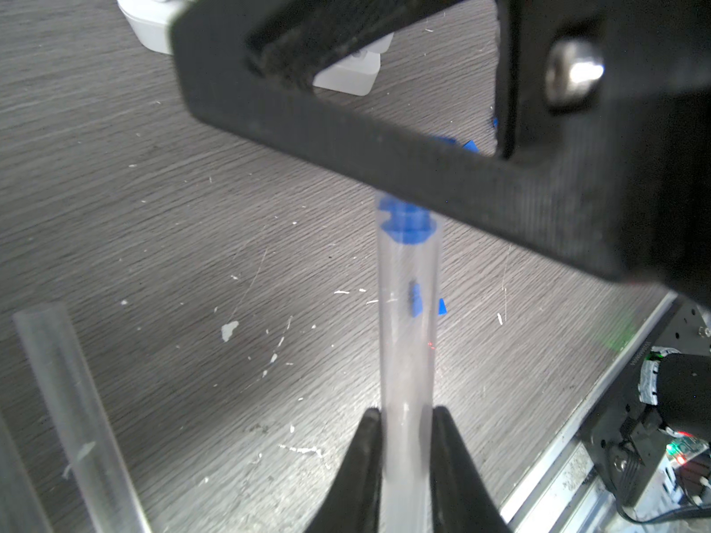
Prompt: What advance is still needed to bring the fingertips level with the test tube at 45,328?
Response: Something like 4.7 cm.

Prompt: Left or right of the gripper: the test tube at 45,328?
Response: That's left.

